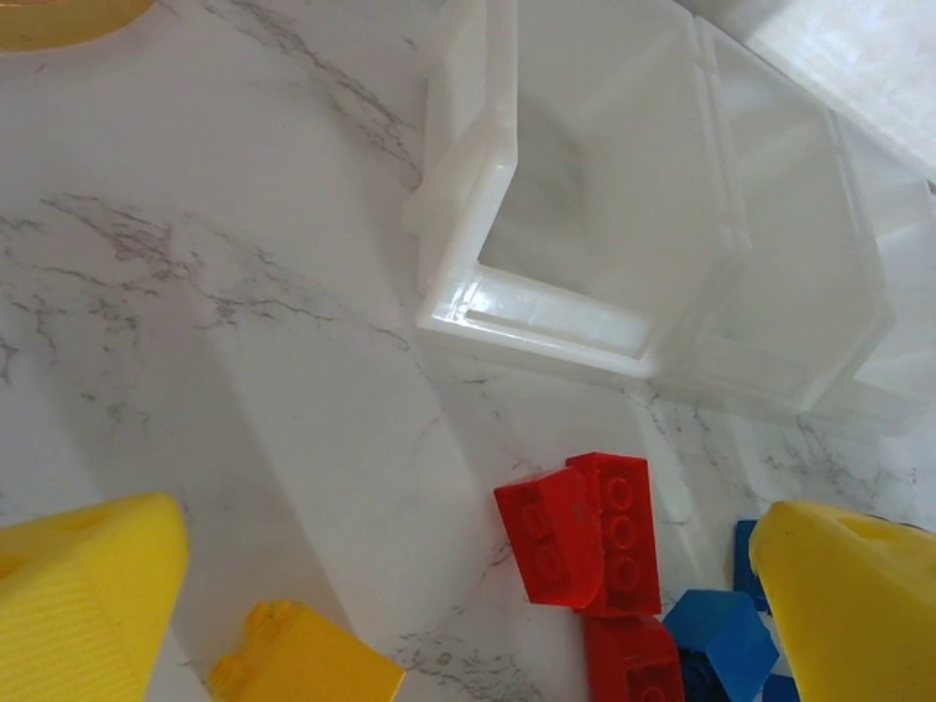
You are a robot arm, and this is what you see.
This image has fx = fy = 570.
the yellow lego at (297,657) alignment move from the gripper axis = Left: 4.7 centimeters, down: 7.5 centimeters.
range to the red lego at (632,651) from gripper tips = 16.4 centimeters.
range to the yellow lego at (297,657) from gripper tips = 9.1 centimeters.
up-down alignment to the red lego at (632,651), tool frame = Down: 13.7 centimeters.
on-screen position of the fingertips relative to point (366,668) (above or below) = Above.
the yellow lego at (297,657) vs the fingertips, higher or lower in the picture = Lower.
